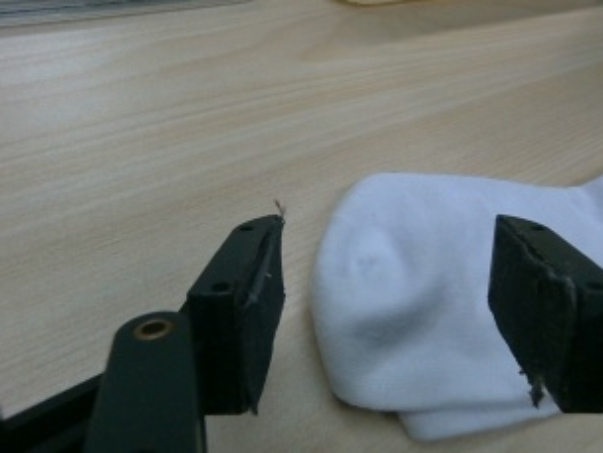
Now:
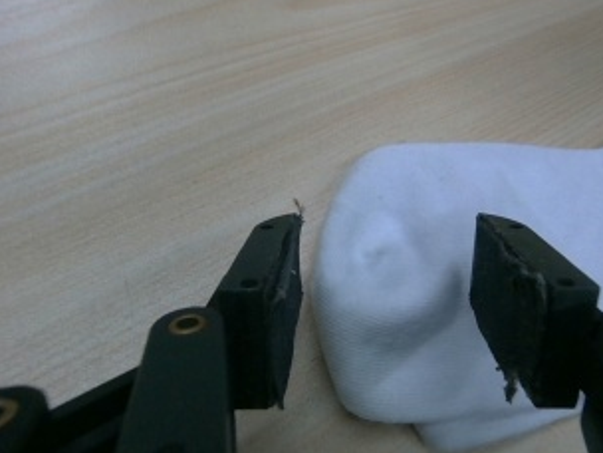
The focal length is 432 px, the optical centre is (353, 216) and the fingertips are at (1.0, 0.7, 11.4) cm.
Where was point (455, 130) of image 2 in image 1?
[440, 166]
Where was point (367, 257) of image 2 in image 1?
[360, 264]
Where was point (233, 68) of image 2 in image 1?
[247, 106]
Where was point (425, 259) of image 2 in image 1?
[411, 267]
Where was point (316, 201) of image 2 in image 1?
[317, 219]
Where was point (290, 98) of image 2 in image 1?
[297, 132]
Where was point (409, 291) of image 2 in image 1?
[397, 293]
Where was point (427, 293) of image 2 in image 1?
[413, 295]
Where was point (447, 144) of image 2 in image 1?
[434, 175]
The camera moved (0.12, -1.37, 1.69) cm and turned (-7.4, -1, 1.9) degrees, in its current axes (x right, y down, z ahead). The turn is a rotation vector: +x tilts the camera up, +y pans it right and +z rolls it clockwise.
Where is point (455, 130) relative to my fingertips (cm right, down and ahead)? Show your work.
In image 1: (440, 166)
Lens distortion: small
Corrected for the turn = (440, 166) rotated by (7.4, 1, -1.9) degrees = (447, 105)
Disparity in y = 105 - 130 = -25 px
Pixels from centre = 105 - 216 = -111 px
Depth = (focal length · move down - pixels from centre · move ahead) / disparity = (432 · (-1.37) - (-111) · 1.69) / (-25) = (-591.84 - (-187.59)) / (-25) = -404.25 / (-25) = 16.2 cm
Right of the camera = (x - centre x) · depth / focal length = (455 - 353) · 16.2 / 432 = 3.8 cm
Down from the camera = (y - centre y) · depth / focal length = (130 - 216) · 16.2 / 432 = -3.2 cm
Offset = (right, down, depth) - fingertips = (3.8, -3.2, 16.2) - (1.0, 0.7, 11.4) = (2.8, -3.9, 4.8) cm
Between the fingers? no
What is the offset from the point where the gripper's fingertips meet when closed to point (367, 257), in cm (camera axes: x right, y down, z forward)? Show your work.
In image 1: (360, 264)
Lens distortion: small
Corrected for the turn = (360, 264) rotated by (7.4, 1, -1.9) degrees = (368, 208)
Disparity in y = 208 - 257 = -49 px
Pixels from centre = 208 - 216 = -8 px
Depth = (focal length · move down - pixels from centre · move ahead) / disparity = (432 · (-1.37) - (-8) · 1.69) / (-49) = (-591.84 - (-13.52)) / (-49) = -578.32 / (-49) = 11.8 cm
Right of the camera = (x - centre x) · depth / focal length = (367 - 353) · 11.8 / 432 = 0.4 cm
Down from the camera = (y - centre y) · depth / focal length = (257 - 216) · 11.8 / 432 = 1.1 cm
Offset = (right, down, depth) - fingertips = (0.4, 1.1, 11.8) - (1.0, 0.7, 11.4) = (-0.6, 0.4, 0.4) cm
Between the fingers? yes
